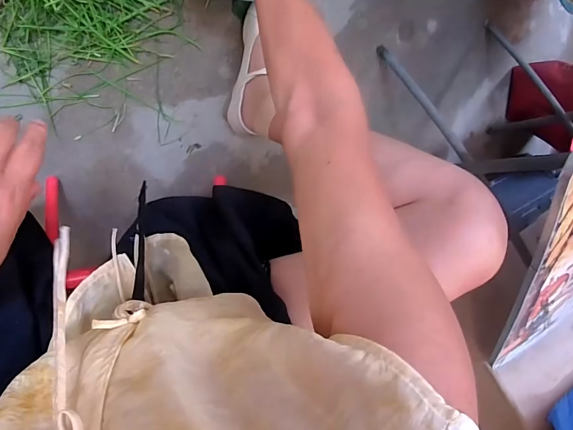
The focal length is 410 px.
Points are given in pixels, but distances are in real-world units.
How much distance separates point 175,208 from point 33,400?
1.194 ft

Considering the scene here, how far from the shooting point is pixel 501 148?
1.11 m

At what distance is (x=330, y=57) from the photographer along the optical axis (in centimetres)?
36.4

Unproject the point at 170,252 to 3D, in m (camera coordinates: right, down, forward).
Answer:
(-0.131, 0.044, 0.454)

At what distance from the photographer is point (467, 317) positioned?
0.65 metres

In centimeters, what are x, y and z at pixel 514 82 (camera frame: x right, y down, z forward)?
(58.6, -31.8, 87.2)

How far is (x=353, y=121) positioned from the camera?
0.35 meters

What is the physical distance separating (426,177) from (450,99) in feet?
1.93

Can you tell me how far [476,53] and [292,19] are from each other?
680 mm

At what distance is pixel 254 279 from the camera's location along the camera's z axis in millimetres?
449

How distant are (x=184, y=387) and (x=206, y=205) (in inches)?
14.87

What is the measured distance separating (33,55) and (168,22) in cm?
22.3

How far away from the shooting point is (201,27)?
605 millimetres

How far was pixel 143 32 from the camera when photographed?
0.57 meters

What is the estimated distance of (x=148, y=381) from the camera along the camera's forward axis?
0.699 feet

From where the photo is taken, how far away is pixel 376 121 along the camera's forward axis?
2.907 feet

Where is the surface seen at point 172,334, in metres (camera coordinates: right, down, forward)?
(-0.074, 0.081, 0.258)

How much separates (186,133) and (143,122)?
82mm
